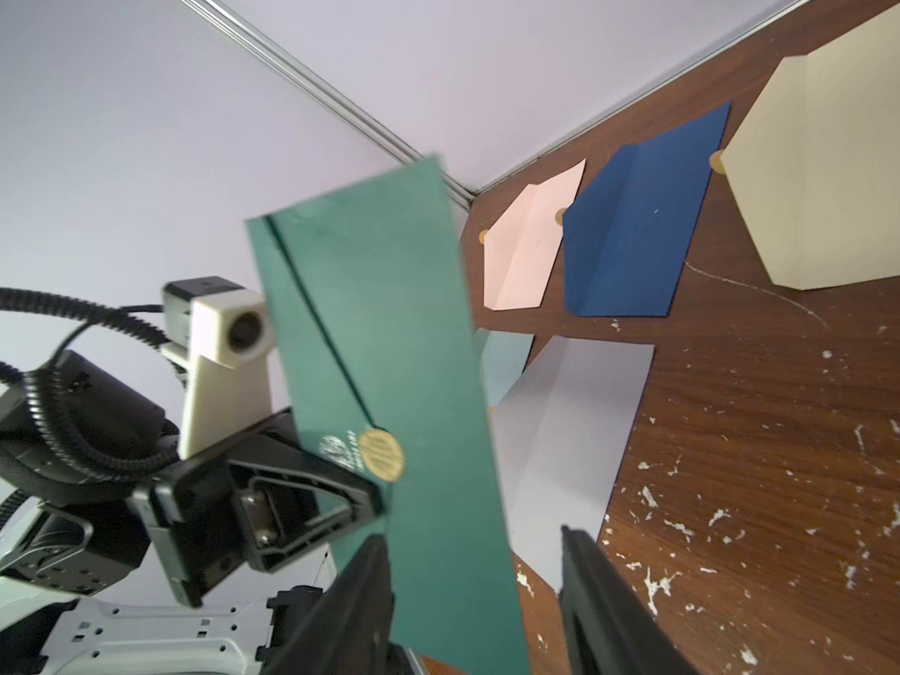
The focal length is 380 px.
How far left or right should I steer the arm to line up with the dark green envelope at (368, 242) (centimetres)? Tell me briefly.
Roughly 3.5 centimeters to the left.
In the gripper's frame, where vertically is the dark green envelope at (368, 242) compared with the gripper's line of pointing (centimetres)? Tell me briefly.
5.5 centimeters up in the tool frame.
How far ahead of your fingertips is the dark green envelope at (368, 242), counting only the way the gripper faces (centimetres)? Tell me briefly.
Roughly 7.7 centimeters ahead of the tips.
